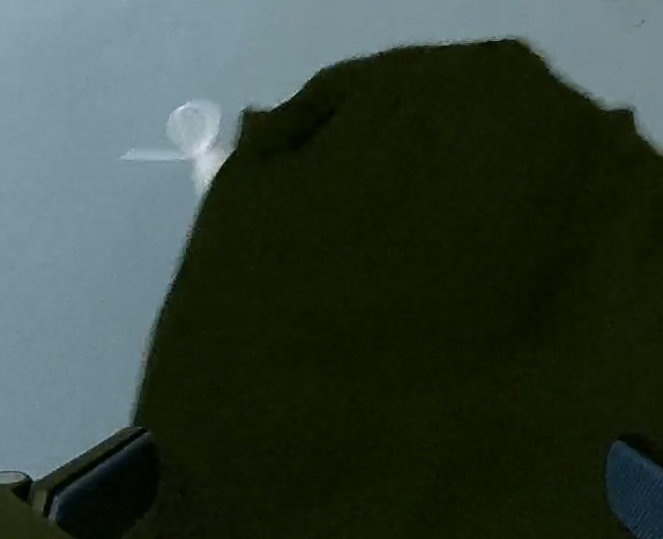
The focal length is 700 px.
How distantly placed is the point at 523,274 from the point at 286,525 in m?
0.121

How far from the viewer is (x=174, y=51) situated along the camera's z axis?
454 mm

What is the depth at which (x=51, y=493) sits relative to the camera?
9.8cm

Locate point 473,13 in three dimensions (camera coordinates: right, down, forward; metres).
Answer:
(0.102, -0.189, 0.478)

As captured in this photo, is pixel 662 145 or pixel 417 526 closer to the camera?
pixel 417 526

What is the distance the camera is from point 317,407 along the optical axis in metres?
0.214

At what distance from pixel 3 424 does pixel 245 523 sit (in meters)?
0.123

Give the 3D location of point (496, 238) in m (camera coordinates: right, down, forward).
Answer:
(0.061, -0.012, 0.253)

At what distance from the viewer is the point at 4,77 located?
45.2 cm

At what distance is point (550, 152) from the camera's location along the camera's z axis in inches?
11.17

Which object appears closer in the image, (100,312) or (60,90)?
(100,312)

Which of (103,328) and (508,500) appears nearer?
(508,500)

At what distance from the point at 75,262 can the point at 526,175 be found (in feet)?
0.676

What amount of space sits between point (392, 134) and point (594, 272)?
0.110 metres

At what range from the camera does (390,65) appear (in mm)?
337

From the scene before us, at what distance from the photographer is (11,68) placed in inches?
18.10

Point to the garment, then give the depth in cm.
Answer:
(458, 308), 23.5 cm

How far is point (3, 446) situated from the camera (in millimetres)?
241
